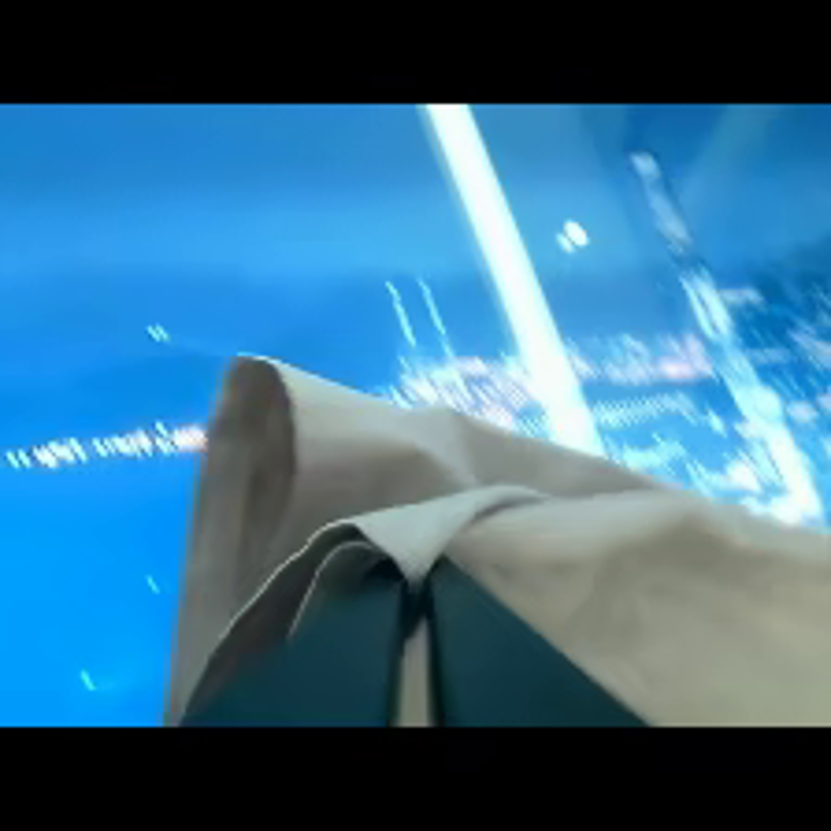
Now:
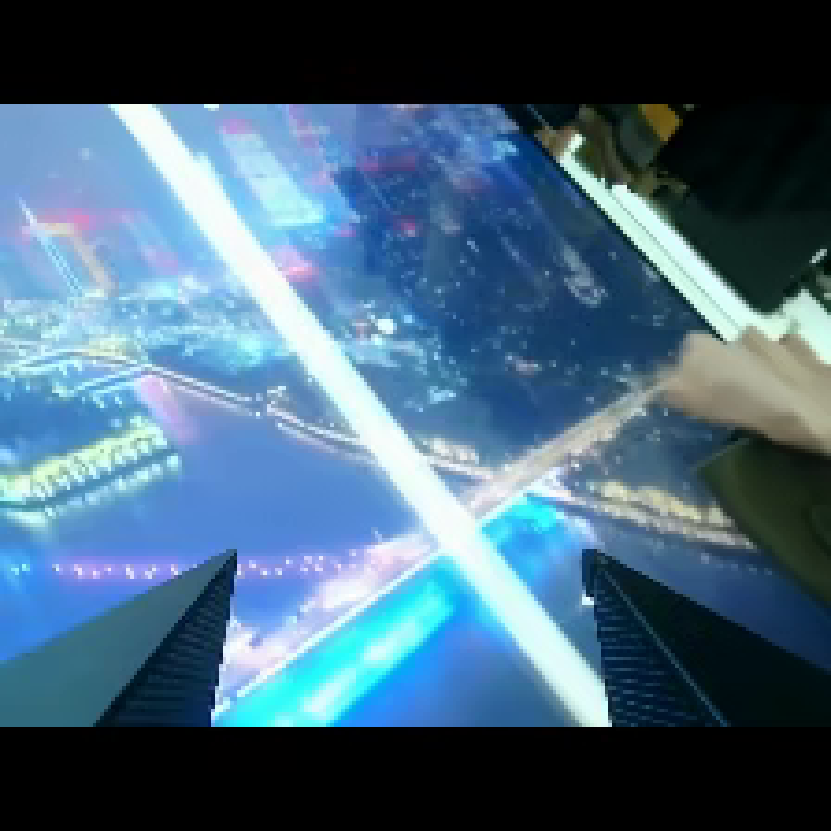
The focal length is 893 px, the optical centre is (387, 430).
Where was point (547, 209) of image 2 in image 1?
out of view
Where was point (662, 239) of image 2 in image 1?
out of view
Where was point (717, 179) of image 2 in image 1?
out of view
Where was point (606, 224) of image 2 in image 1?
out of view
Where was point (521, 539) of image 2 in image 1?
out of view
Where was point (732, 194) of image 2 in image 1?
out of view
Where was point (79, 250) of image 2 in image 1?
out of view
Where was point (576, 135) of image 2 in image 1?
out of view
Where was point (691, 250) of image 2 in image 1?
out of view
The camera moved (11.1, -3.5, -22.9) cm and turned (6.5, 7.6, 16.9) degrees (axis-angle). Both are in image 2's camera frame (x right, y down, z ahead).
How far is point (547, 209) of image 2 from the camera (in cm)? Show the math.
In image 1: out of view, so can't triangulate
Estimated depth ~ 108.3 cm
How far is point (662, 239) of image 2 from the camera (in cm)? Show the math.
In image 1: out of view, so can't triangulate
Estimated depth ~ 114.6 cm
